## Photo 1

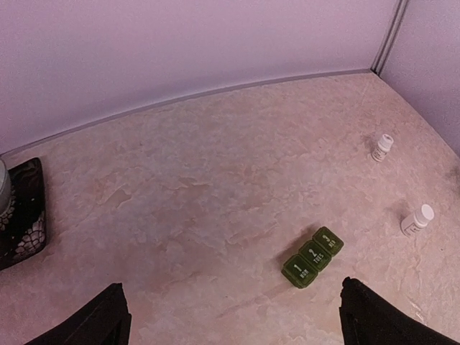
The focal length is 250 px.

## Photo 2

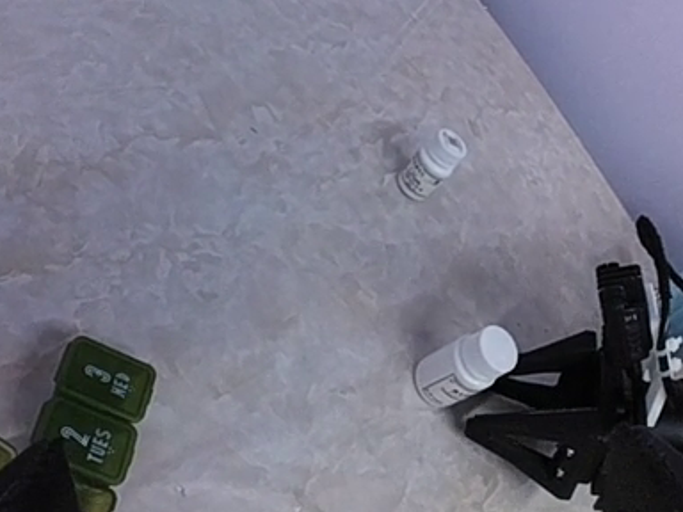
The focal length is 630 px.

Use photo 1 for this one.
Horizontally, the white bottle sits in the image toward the right.
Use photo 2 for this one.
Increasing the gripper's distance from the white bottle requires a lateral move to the left.
